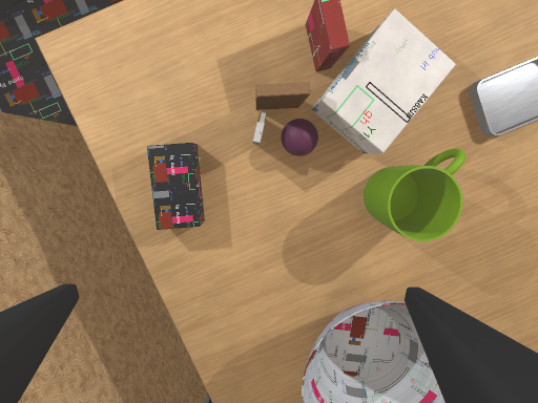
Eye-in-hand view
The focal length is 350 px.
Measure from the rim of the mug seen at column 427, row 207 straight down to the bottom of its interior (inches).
3
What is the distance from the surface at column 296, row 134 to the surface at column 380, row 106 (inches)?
4
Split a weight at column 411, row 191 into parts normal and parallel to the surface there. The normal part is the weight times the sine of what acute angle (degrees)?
89
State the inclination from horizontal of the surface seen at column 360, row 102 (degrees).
0
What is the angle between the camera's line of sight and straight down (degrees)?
7
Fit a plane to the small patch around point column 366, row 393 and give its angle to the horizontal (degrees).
62
